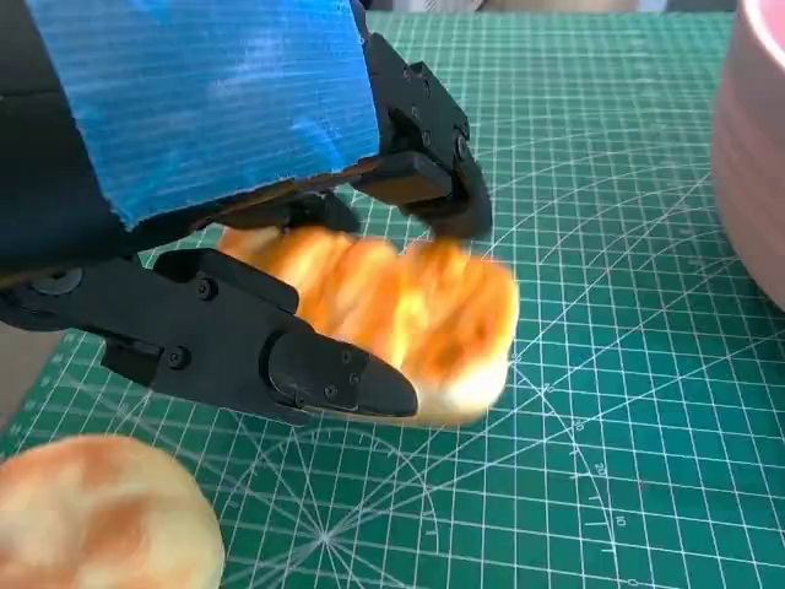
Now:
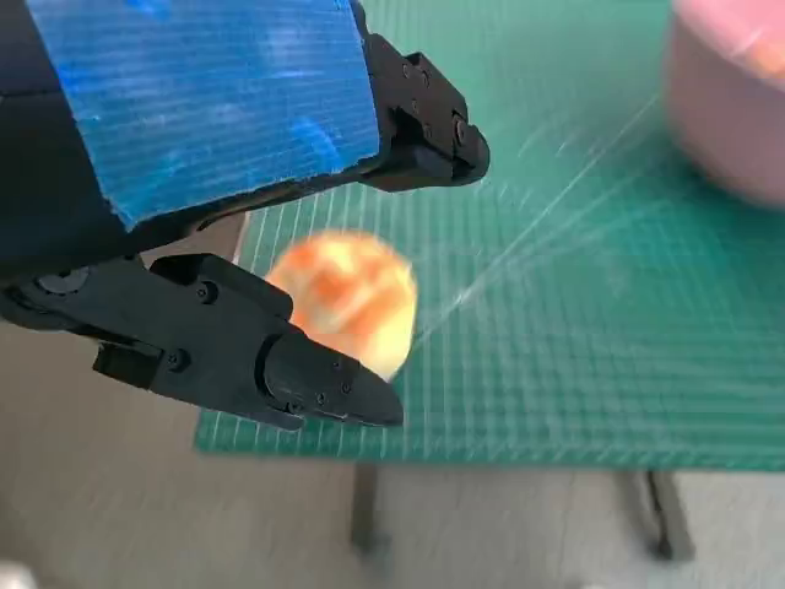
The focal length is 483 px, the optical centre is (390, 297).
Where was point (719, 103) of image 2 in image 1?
[782, 236]
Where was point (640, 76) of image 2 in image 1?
[664, 160]
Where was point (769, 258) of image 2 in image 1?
out of view
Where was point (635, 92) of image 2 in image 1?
[654, 184]
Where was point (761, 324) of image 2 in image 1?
out of view
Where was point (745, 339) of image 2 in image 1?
out of view
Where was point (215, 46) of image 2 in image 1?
on the gripper
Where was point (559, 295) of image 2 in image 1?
[481, 560]
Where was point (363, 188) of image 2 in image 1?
hidden
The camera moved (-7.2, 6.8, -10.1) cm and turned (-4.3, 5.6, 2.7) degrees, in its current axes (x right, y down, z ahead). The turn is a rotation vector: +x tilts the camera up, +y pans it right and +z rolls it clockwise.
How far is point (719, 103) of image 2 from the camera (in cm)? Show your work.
Same point in image 1: (782, 236)
Lens distortion: small
Corrected for the turn = (782, 236) rotated by (4.3, -5.6, -2.7) degrees = (710, 188)
Parallax in y = 188 - 103 = 85 px
Pixels from centre = 188 - 297 = -109 px
Depth = (focal length × move down - pixels from centre × move ahead) / parallax = (483 × 6.8 - (-109) × (-10.1)) / 85 = (3284.4 - 1100.9) / 85 = 2183.5 / 85 = 25.7 cm
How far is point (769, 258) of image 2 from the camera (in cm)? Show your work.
Same point in image 1: out of view, so can't triangulate
Depth ≈ 26.4 cm
